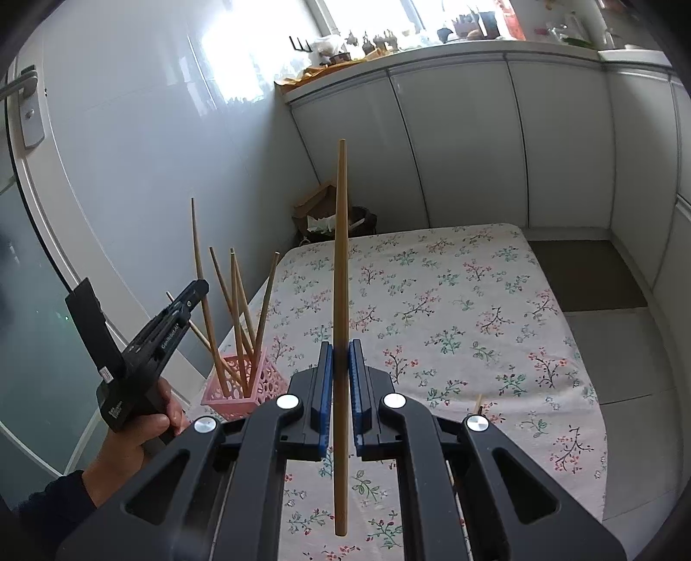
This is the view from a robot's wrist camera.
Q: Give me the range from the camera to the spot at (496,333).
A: ~31.3 cm
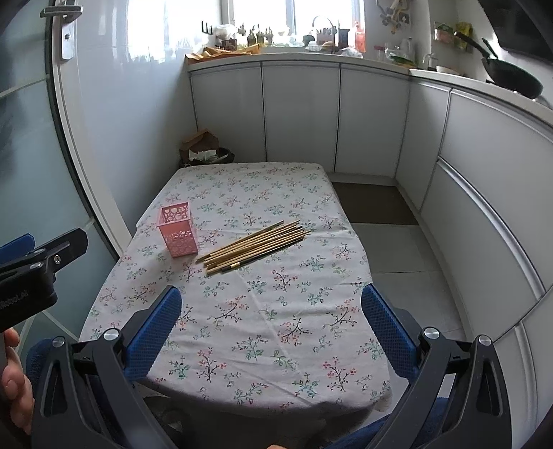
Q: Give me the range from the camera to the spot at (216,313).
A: ~36.9 cm
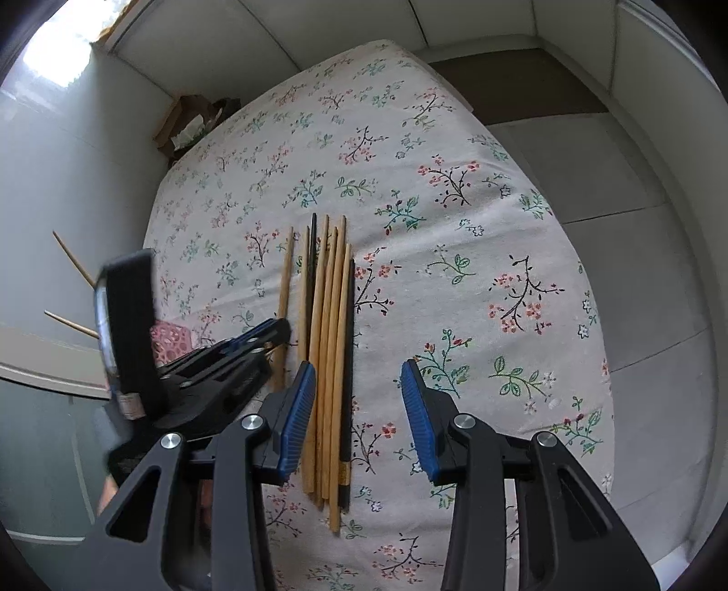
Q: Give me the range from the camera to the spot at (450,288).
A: ~18.9 cm
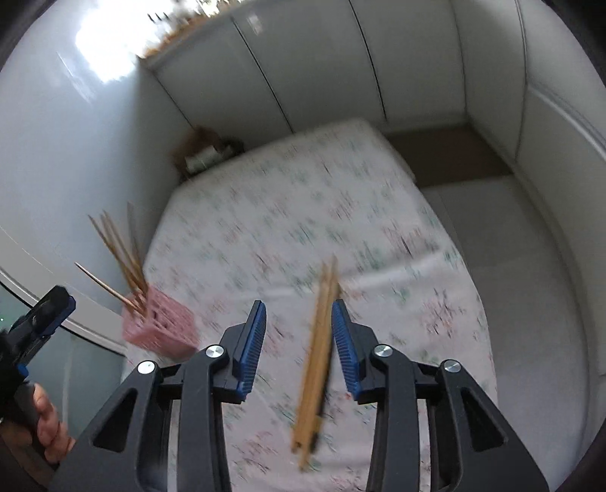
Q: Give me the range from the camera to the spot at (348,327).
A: ~9.5 cm
